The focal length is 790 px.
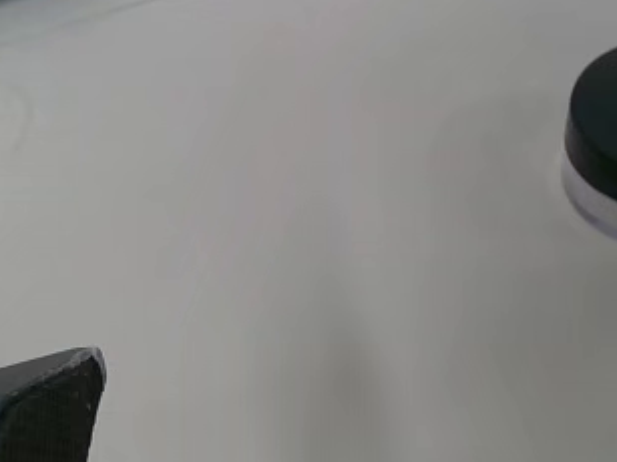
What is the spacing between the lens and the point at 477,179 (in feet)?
0.734

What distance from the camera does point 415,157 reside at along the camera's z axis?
0.766 ft

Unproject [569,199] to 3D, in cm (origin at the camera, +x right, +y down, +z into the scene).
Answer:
(6.9, -0.8, 21.3)

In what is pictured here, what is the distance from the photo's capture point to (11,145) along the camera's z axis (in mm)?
281

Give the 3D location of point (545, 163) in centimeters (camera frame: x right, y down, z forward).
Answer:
(6.5, -1.8, 22.3)

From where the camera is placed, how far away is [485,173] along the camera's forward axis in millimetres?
225

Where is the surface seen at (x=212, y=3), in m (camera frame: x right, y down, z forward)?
(-0.037, -0.086, 0.309)

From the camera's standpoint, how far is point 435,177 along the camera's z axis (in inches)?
8.95

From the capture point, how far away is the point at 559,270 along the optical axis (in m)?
0.199

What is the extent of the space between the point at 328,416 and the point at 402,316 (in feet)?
0.108

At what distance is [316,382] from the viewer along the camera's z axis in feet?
0.628

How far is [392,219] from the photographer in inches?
8.69

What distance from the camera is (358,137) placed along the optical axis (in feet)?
0.800
